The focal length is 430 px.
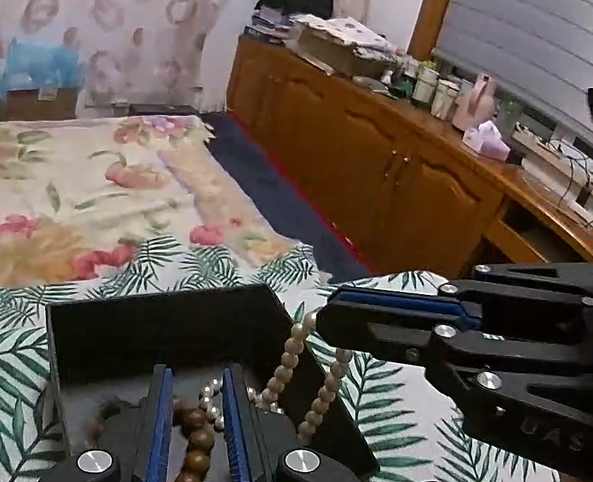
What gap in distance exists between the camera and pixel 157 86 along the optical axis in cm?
190.7

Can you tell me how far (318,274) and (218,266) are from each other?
0.202m

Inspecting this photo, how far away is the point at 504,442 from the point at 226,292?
170mm

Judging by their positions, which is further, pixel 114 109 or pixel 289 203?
pixel 114 109

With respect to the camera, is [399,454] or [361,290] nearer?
[361,290]

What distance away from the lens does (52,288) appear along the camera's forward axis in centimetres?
59.1

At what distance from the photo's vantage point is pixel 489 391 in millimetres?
106

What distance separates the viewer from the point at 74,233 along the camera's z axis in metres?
0.729

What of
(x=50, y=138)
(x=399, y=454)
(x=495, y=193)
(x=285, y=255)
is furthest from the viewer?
(x=495, y=193)

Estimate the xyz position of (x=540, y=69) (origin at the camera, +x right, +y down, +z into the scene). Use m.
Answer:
(1.010, -0.678, 1.436)

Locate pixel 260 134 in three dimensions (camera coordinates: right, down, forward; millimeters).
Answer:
(-159, -508, 2032)

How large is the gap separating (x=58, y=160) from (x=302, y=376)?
0.956 metres

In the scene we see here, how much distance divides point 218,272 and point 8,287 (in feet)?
1.122

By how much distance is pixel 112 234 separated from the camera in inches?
30.08

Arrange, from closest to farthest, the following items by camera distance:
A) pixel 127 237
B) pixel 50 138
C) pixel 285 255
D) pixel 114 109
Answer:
pixel 127 237
pixel 285 255
pixel 50 138
pixel 114 109

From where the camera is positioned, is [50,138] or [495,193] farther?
[495,193]

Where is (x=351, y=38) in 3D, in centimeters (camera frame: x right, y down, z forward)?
(24.7, -78.7, 156.6)

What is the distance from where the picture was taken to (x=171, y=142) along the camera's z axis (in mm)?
1193

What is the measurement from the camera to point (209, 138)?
128.9 centimetres

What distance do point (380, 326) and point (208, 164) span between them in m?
1.068

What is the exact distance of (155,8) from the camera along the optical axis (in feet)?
5.555

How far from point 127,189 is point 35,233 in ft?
0.890

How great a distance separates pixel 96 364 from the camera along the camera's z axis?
0.207 meters
